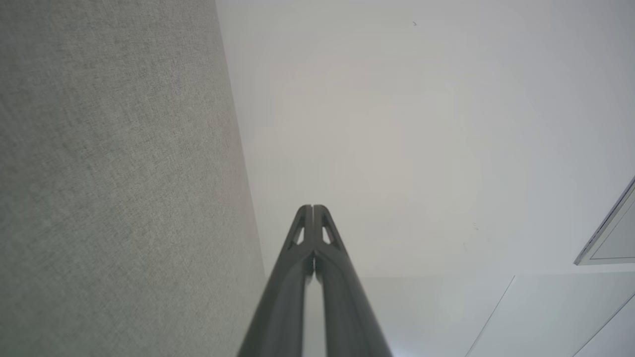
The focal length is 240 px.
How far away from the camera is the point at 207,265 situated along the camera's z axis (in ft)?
0.891

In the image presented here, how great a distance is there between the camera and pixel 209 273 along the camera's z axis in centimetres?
27.9

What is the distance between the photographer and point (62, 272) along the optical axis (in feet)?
0.407

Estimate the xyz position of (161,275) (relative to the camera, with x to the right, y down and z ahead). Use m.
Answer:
(-0.127, 0.089, 0.198)

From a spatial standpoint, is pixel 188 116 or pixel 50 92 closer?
pixel 50 92

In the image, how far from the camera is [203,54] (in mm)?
284

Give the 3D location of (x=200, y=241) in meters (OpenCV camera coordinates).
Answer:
(-0.122, 0.078, 0.258)

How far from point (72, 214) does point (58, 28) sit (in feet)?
0.332

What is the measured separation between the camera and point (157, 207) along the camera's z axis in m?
0.195

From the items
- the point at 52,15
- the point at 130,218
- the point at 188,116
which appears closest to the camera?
the point at 52,15

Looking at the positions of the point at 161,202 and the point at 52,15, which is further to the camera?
the point at 161,202

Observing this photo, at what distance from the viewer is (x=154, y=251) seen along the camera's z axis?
0.190 metres

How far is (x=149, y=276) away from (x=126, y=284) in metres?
0.020

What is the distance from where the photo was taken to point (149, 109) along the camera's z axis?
189 mm

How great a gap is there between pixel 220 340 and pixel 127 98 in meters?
0.303

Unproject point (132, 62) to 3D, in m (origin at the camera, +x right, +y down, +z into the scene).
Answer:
(-0.133, -0.078, 0.174)

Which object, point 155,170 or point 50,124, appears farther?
point 155,170

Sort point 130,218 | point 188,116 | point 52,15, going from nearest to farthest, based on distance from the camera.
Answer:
point 52,15 < point 130,218 < point 188,116

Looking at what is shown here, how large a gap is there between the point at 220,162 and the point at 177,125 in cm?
9.5

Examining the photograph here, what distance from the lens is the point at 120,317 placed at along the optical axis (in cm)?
16.0

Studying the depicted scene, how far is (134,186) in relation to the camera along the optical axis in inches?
6.82

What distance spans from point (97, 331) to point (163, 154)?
130mm

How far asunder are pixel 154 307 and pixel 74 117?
15.2cm
